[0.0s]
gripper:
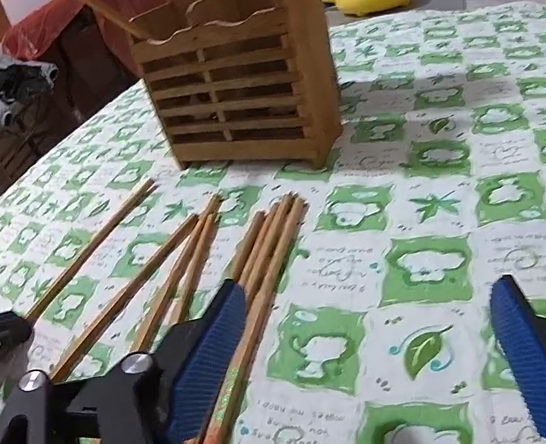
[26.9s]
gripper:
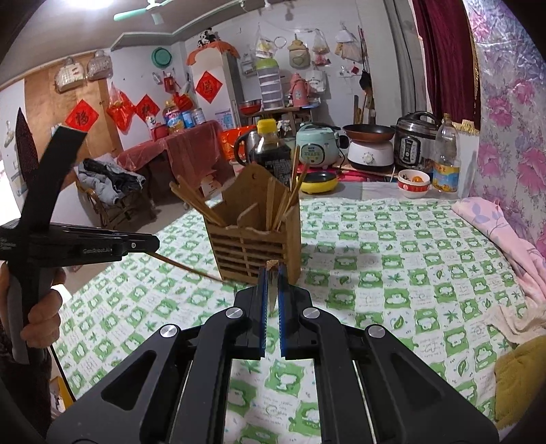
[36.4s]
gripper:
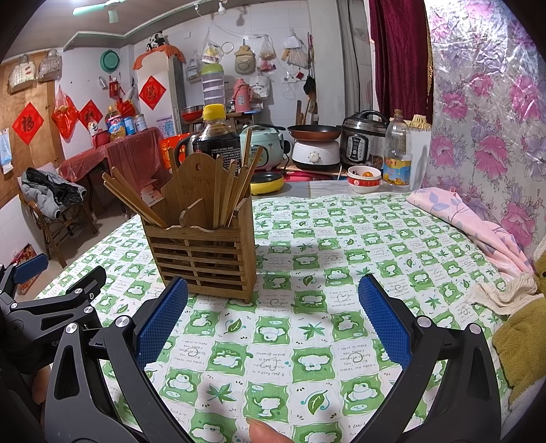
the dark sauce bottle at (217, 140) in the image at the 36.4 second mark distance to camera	27.4 centimetres
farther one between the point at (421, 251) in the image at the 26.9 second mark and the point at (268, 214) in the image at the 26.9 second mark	the point at (421, 251) in the image at the 26.9 second mark
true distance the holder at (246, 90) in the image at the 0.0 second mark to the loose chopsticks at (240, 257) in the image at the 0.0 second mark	12.0 centimetres
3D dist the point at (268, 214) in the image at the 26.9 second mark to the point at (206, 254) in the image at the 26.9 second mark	25.1 centimetres
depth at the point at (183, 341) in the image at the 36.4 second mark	21.3 centimetres
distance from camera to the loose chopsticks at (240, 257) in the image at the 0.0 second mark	23.7 centimetres
